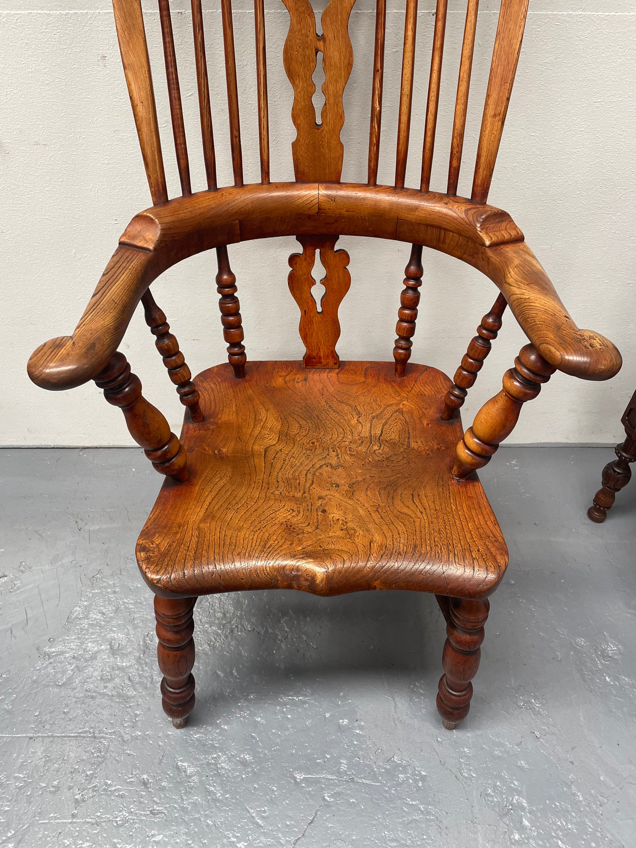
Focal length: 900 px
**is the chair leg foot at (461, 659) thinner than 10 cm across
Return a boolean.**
True

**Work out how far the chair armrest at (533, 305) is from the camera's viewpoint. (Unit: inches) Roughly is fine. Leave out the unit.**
44

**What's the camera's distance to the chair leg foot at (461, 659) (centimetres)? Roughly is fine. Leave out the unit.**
133

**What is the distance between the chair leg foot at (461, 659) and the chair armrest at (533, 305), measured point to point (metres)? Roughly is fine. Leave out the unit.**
0.54

